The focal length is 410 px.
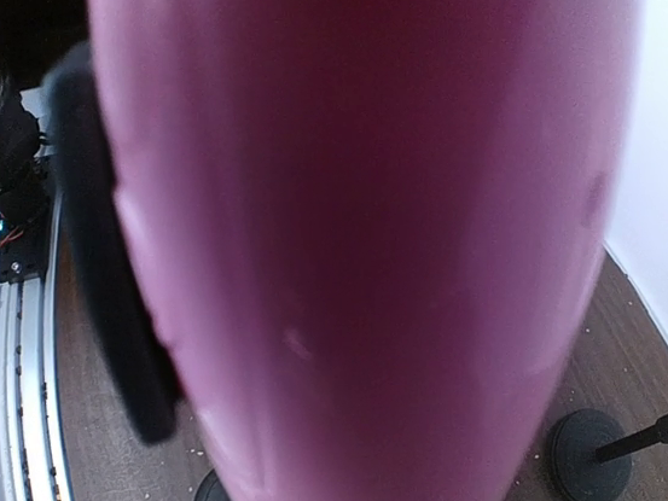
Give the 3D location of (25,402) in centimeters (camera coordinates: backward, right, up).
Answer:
(-29.2, -29.2, -14.0)

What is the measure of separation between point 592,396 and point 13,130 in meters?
0.672

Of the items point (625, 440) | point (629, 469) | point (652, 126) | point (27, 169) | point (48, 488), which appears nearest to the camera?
point (48, 488)

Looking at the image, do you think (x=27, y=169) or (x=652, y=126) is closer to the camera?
(x=27, y=169)

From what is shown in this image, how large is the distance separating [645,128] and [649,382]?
0.343 meters

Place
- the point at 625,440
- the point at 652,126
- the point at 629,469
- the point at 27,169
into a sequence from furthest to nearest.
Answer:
the point at 652,126, the point at 27,169, the point at 629,469, the point at 625,440

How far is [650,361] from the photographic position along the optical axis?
404 millimetres

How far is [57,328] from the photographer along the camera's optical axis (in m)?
0.342

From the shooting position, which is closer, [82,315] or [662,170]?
[82,315]

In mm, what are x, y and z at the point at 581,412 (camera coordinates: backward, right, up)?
(-346, 254, -168)

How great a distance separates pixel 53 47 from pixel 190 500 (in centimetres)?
32.1

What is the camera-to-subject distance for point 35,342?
0.329m

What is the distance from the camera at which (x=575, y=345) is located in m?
0.406

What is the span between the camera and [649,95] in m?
0.417

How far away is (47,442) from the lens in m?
0.277

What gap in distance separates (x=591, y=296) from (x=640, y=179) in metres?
0.193

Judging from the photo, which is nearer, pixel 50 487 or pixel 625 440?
pixel 50 487

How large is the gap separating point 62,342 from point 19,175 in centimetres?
19.0

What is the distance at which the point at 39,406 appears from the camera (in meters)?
0.294

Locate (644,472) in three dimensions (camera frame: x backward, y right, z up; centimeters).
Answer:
(-31.5, 34.2, -24.8)

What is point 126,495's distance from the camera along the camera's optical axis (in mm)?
267

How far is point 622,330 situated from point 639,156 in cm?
24.7

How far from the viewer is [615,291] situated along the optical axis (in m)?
0.464
